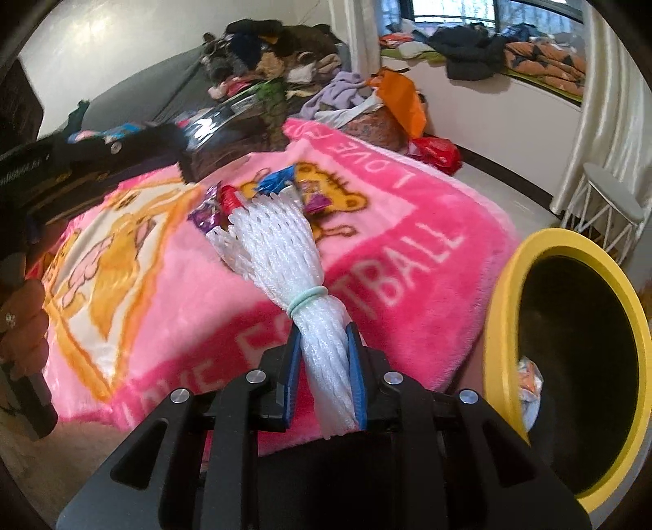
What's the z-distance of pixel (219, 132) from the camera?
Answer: 11 cm
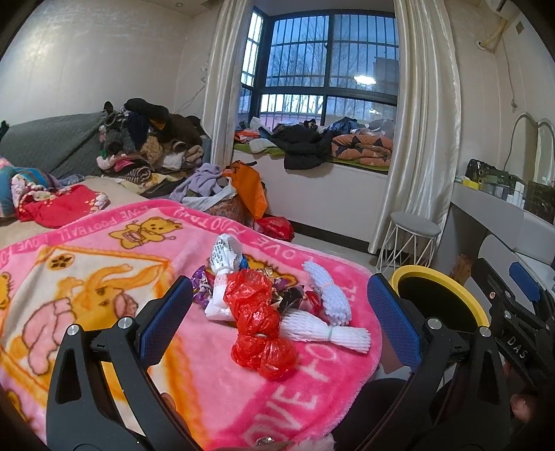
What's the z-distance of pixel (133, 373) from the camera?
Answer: 4 cm
